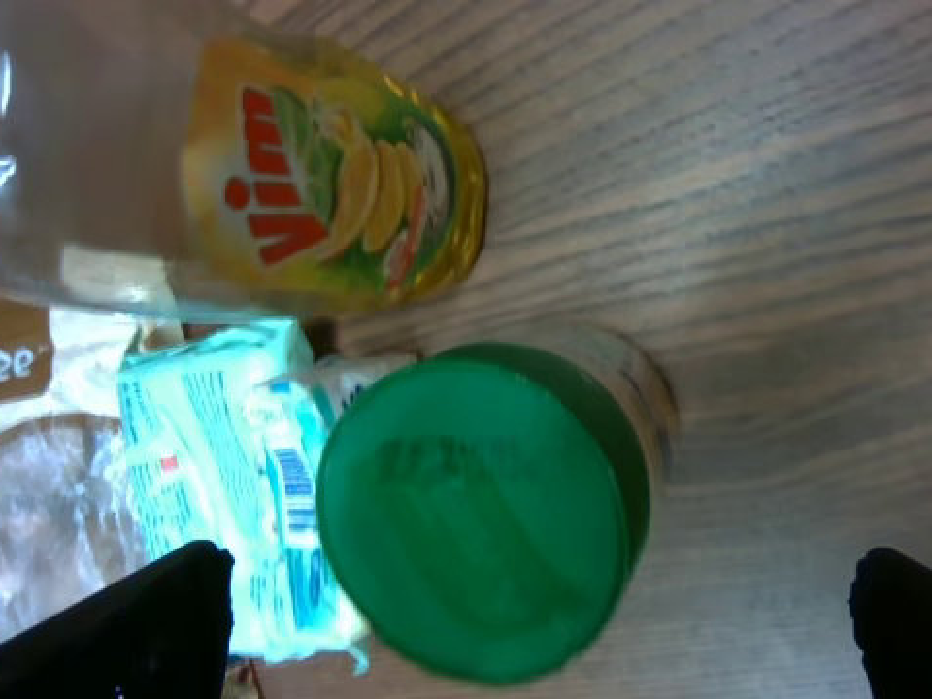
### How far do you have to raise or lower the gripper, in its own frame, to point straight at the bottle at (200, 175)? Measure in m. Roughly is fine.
0.05 up

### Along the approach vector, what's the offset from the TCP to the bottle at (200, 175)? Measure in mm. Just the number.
28

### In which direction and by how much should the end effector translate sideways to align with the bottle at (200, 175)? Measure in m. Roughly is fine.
0.06 left

